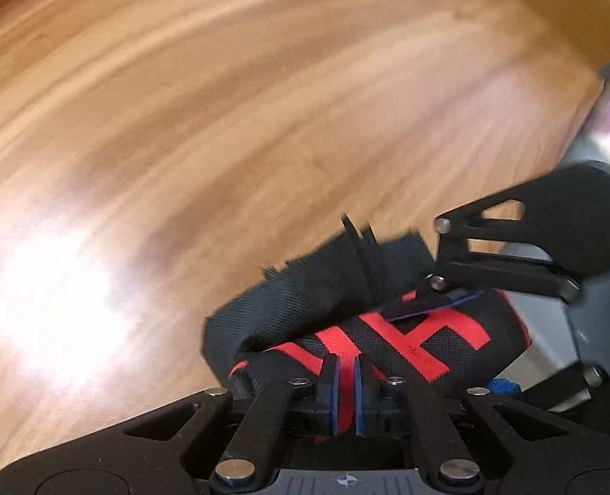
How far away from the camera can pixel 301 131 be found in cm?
27.7

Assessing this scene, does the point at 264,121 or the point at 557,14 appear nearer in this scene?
the point at 264,121

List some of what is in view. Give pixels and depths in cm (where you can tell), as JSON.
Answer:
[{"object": "bench", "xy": [185, 118], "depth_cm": 26.5}, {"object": "folded bag", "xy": [388, 336]}, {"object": "wooden tabletop", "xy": [287, 109], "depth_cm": 28.2}]

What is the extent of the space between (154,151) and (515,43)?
0.461 metres

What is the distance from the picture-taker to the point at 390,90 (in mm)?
309

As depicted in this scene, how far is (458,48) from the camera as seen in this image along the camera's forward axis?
0.358 metres

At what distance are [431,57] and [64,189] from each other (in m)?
0.353

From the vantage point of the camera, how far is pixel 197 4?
315 millimetres

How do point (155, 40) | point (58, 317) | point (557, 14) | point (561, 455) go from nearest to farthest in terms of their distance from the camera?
point (561, 455) → point (58, 317) → point (155, 40) → point (557, 14)

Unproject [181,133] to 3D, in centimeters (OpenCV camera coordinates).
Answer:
(-9.1, -8.4, 26.0)

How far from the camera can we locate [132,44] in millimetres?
285

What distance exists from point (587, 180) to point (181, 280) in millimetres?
215

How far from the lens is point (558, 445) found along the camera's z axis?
0.054 m

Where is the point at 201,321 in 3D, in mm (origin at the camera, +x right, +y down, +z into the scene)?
(-62, 43, 218)

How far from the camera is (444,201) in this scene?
0.909 ft

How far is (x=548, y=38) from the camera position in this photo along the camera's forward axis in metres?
0.439

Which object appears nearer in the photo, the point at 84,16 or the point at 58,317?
the point at 58,317

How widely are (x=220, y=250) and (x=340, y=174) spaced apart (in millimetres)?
101
